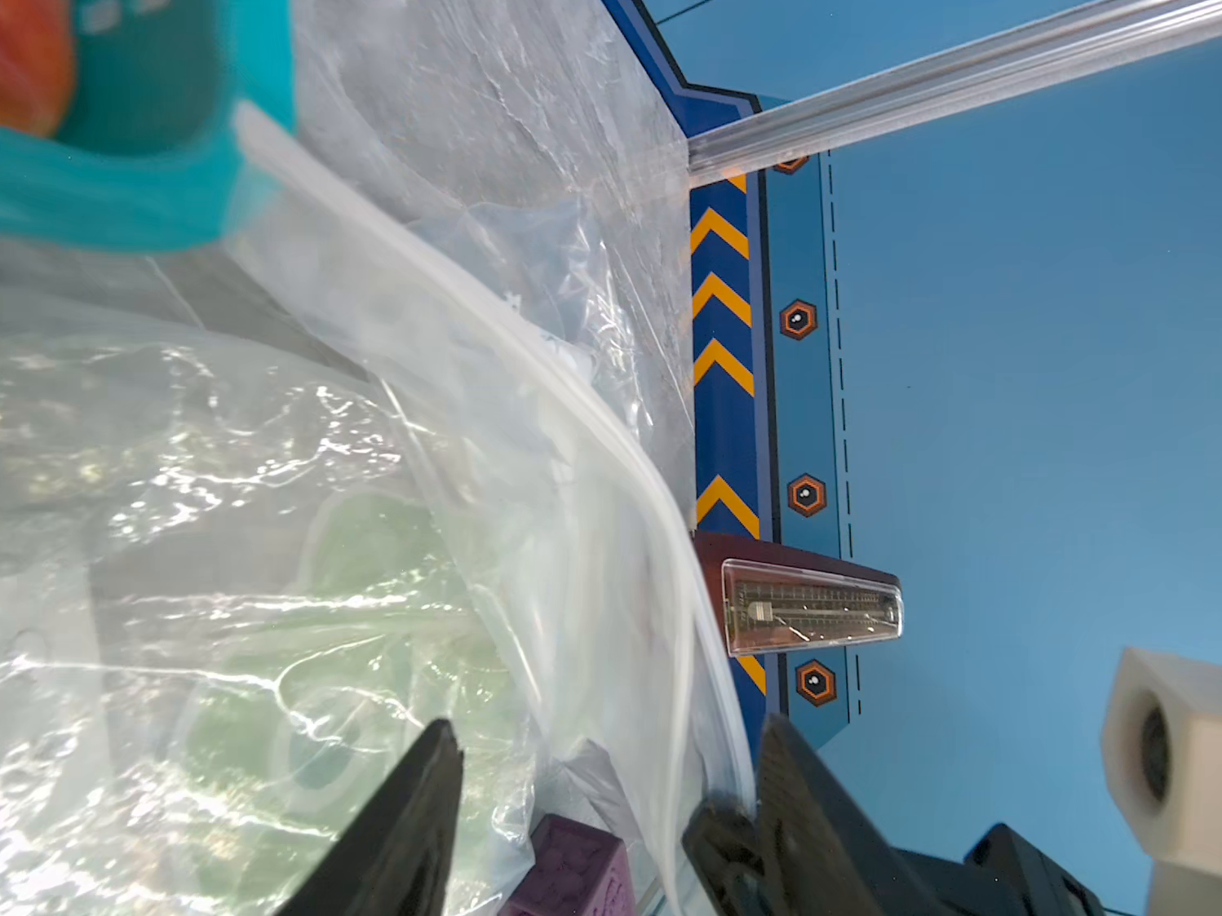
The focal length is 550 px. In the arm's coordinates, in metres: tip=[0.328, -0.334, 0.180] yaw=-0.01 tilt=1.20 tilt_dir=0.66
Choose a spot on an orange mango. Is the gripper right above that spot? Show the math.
Orange mango: pixel (2, 45)
Going straight down, the gripper lands at: (135, 651)
Error right in the picture ≈ -0.065 m
Error up in the picture ≈ 0.107 m
Picture right, in the arm's axes = (cos(yaw), sin(yaw)) = (cos(-0.01), sin(-0.01)) = (1.000, -0.010)
Picture up, in the arm's axes = (-sin(yaw), cos(yaw)) = (0.010, 1.000)
Move = error right × picture right + error up × picture up = -0.065 × (1.000, -0.010) + 0.107 × (0.010, 1.000) = (-0.064, 0.108) m
Target = tip + move = (0.328, -0.334) + (-0.064, 0.108) = (0.264, -0.226) m
Length of the move = √((-0.064)² + 0.108²) = 0.126 m
Lined up (within 0.02 m)? 0.126 ≥ 0.02, so no
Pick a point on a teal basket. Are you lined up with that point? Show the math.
Teal basket: pixel (137, 181)
Going straight down, the gripper lands at: (135, 651)
Error right in the picture ≈ -0.052 m
Error up in the picture ≈ 0.087 m
Picture right, in the arm's axes = (cos(yaw), sin(yaw)) = (cos(-0.01), sin(-0.01)) = (1.000, -0.010)
Picture up, in the arm's axes = (-sin(yaw), cos(yaw)) = (0.010, 1.000)
Move = error right × picture right + error up × picture up = -0.052 × (1.000, -0.010) + 0.087 × (0.010, 1.000) = (-0.051, 0.088) m
Target = tip + move = (0.328, -0.334) + (-0.051, 0.088) = (0.277, -0.246) m
Length of the move = √((-0.051)² + 0.088²) = 0.102 m
Lined up (within 0.02 m)? 0.102 ≥ 0.02, so no
